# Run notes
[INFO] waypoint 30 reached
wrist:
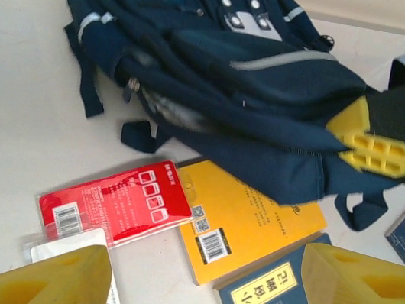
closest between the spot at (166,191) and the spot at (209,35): The spot at (209,35).
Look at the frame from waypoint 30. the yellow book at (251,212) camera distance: 40.3 centimeters.
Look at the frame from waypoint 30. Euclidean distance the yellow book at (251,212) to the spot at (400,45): 58.8 centimeters.
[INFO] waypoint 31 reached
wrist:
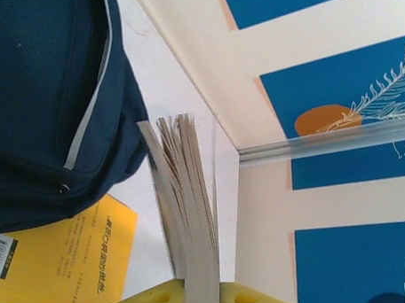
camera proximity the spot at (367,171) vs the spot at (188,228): The spot at (188,228).
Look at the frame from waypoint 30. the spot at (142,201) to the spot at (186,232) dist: 6.4 centimeters.
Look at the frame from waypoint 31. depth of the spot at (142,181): 51.6 centimeters.
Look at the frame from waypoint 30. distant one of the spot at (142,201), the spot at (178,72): The spot at (142,201).
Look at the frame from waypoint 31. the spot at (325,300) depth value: 73.5 centimeters.
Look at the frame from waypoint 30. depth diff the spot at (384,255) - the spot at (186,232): 9.3 centimeters.
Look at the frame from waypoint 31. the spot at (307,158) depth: 94.8 centimeters.
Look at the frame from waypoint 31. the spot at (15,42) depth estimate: 24.5 centimeters.
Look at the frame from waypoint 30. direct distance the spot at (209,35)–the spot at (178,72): 6.0 centimeters.
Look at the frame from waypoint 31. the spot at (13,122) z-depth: 22.9 centimeters.
